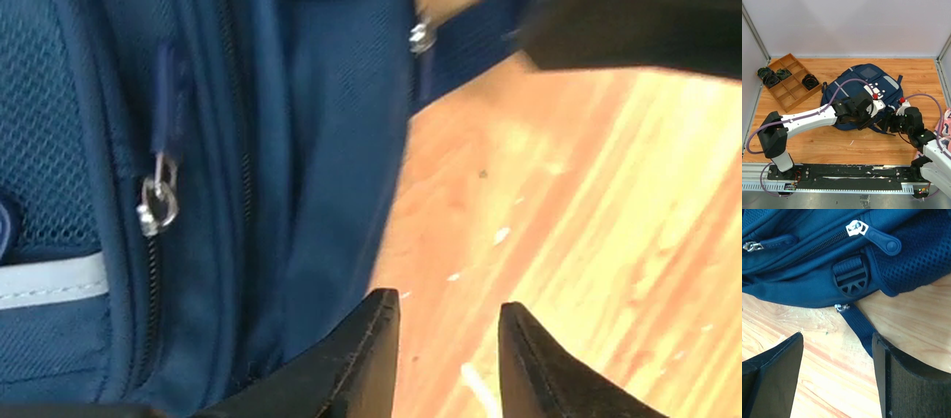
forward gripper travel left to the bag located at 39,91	2.0 cm
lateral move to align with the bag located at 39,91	8.4 cm left
